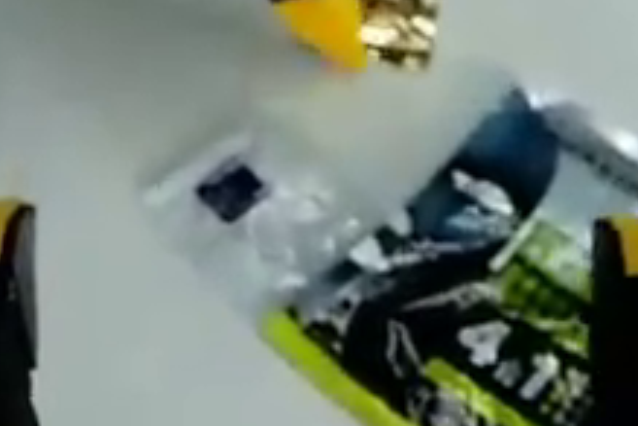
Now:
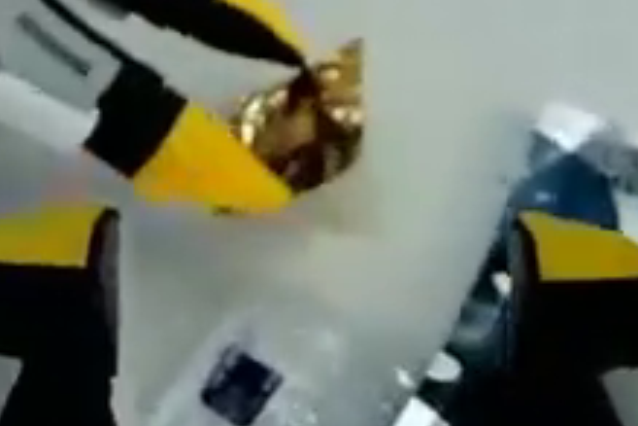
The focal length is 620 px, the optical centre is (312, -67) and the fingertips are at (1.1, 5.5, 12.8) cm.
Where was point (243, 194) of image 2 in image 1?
[336, 44]
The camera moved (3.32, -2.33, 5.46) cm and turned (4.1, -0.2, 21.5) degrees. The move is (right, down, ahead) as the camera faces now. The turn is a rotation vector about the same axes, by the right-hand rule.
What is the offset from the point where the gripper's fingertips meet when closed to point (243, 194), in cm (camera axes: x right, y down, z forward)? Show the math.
Match in image 1: (336, 44)
Lens distortion: too large to triangulate
Depth by eye ≈ 17.4 cm
Right of the camera ≈ -2.1 cm
Down from the camera ≈ 7.8 cm
Offset = (right, down, depth) − fingertips = (-2.1, 7.8, 17.4) − (1.1, 5.5, 12.8) = (-3.2, 2.3, 4.6) cm
If I closed now, would that point be between the fingertips? no
